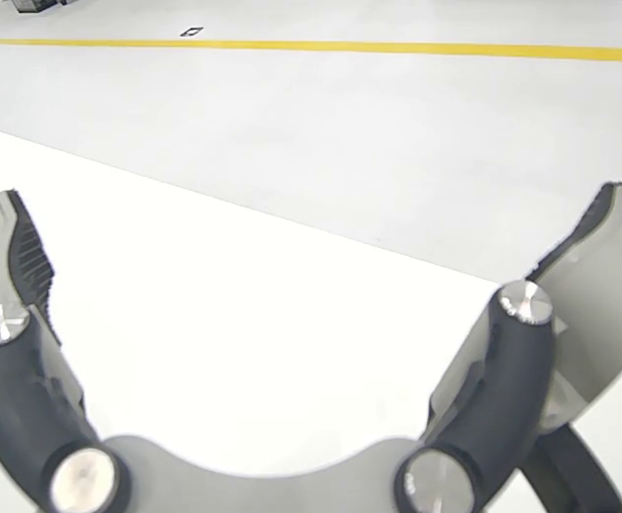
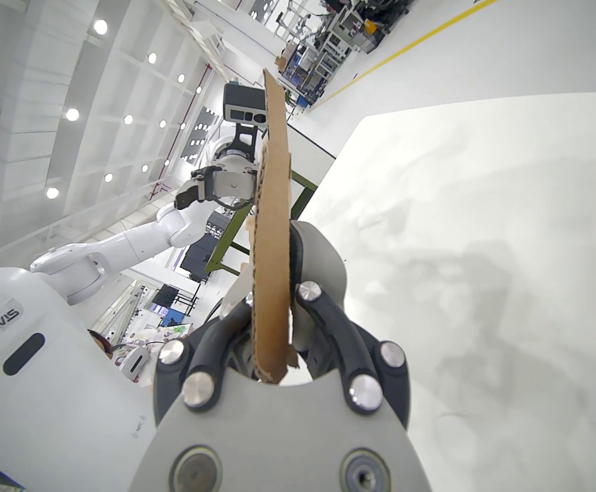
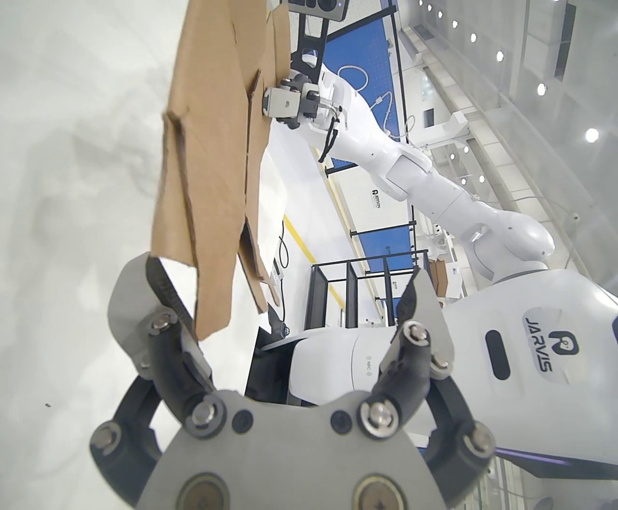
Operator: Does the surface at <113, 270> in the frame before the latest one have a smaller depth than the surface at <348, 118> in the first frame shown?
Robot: yes
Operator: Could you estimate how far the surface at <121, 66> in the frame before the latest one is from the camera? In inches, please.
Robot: 158.2
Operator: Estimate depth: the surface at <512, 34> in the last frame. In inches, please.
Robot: 114.5
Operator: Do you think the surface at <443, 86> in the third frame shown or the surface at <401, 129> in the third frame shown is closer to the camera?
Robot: surface at <401, 129> in the third frame shown
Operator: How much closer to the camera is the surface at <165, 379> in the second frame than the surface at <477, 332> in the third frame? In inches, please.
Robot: 11.4
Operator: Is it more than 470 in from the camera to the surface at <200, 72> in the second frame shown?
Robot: no
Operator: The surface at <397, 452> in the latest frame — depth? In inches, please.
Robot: 2.0
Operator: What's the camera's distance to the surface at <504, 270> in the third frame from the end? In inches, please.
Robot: 42.7
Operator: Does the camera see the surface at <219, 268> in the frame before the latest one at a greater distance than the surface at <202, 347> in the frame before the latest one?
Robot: yes
